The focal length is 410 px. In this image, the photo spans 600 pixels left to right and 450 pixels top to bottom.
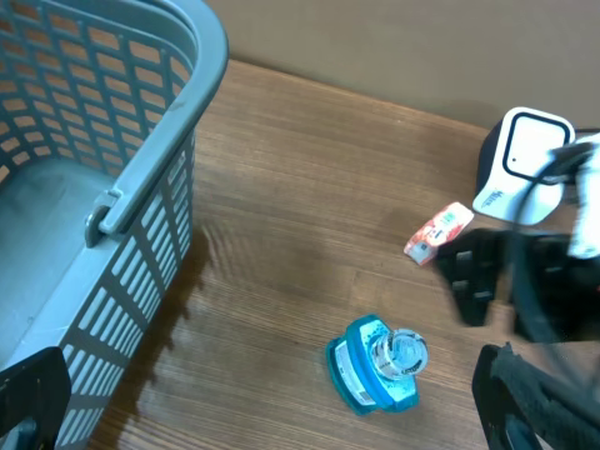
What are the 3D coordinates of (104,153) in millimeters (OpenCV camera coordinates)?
(-218, -80, 437)

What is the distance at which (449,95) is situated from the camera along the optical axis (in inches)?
23.75

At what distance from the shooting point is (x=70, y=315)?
0.549 ft

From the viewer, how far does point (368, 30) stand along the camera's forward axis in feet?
1.794

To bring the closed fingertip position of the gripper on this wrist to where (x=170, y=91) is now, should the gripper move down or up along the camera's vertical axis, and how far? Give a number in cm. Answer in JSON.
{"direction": "up", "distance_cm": 13.8}

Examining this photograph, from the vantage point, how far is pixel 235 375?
0.424m

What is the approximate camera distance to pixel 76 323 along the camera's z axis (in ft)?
0.563

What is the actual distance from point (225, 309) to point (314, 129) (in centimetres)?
28.6

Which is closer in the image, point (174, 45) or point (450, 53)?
point (174, 45)

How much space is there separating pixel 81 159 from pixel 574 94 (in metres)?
0.636

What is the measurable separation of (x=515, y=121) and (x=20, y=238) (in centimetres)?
60.4

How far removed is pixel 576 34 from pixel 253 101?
1.334 feet

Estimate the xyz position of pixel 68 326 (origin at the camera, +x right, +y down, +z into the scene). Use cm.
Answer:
(-9.8, 4.3, 16.4)

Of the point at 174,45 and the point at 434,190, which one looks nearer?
the point at 174,45

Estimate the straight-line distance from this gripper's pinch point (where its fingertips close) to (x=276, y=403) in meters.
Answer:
0.357

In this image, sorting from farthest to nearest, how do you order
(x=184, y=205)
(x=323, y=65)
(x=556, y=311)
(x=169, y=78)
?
(x=323, y=65) > (x=184, y=205) > (x=169, y=78) > (x=556, y=311)

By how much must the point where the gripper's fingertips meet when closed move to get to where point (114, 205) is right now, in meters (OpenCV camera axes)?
(-0.077, -0.043, 0.084)

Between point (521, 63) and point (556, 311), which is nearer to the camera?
point (556, 311)

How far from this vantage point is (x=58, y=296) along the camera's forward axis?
0.168m

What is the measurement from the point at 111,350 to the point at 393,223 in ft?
1.195

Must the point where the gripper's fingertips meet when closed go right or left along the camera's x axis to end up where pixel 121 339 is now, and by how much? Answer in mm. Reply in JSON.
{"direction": "left", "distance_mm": 133}

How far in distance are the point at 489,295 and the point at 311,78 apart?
1.518ft

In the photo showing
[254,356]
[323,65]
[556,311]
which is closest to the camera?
[556,311]

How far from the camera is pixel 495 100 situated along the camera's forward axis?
591 millimetres

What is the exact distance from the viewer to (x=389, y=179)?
560 millimetres

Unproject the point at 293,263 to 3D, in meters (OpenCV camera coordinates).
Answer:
(-0.009, 0.046, 0.489)

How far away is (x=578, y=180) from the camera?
263 mm
